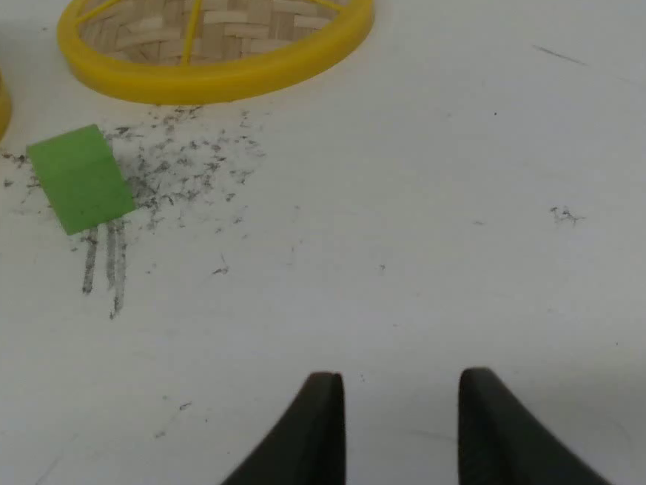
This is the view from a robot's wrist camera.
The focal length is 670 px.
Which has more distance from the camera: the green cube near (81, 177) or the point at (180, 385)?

green cube near (81, 177)

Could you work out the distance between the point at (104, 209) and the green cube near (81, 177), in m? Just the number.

0.021

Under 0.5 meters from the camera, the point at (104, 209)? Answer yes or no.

yes

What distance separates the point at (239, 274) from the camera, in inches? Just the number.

12.0

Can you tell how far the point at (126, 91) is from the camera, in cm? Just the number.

42.1

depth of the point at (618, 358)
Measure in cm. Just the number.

24.7

